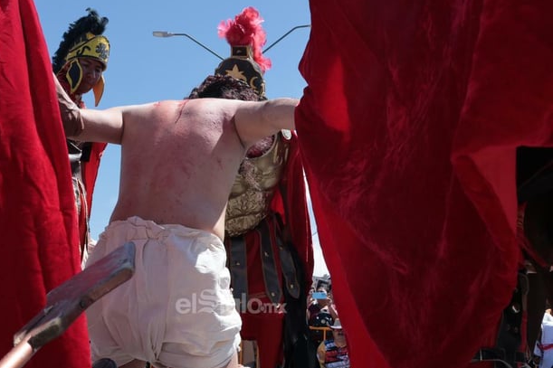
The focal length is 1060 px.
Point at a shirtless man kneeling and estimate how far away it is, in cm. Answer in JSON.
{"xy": [176, 260], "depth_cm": 330.7}
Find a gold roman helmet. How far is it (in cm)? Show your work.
Pixel: (82, 48)
Opposite edges: (72, 93), (91, 9)
Span in pixels = sqrt((91 - 72)^2 + (93 - 9)^2) = 86 px
Real span ≈ 38.4 cm
Distance from the camera = focal length * real span / span in pixels = 1060 * 38.4 / 86 = 473.3 cm
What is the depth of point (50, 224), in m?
2.810
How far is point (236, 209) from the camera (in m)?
4.707
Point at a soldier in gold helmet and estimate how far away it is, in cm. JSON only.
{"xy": [266, 235], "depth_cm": 474.2}
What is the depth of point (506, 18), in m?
2.252
